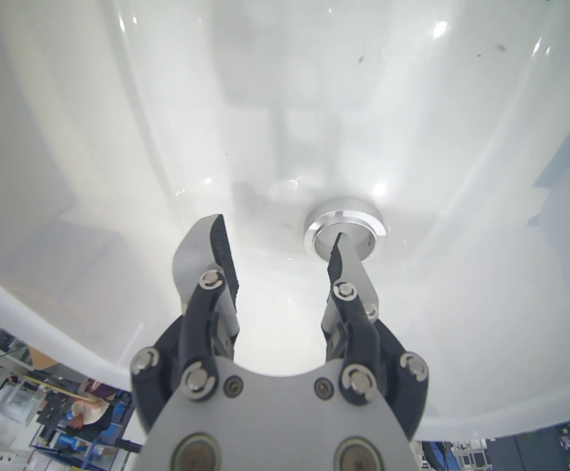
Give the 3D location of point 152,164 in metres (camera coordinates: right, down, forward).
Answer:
(-0.077, -0.045, 0.129)

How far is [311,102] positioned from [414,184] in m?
0.070

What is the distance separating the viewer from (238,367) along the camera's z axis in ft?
0.207

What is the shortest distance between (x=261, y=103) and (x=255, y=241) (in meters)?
0.091

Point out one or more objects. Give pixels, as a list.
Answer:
- silver metal ring [344, 225]

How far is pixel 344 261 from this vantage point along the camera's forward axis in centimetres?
10.5

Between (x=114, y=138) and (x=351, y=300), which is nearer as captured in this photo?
(x=351, y=300)

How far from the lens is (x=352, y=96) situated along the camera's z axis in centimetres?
9.1

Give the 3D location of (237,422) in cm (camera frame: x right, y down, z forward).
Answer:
(-1.0, 4.6, 5.1)

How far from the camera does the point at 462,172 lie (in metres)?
0.104

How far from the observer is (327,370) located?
0.063 m

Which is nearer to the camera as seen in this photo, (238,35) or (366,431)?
(366,431)

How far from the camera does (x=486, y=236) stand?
5.03 inches

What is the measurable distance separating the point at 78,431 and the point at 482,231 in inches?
204.08

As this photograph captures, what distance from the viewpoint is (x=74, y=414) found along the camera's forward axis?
2.682 metres

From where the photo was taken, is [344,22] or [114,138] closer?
[344,22]

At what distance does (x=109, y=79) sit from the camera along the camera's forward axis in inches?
3.89

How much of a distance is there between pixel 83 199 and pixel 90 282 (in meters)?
0.064
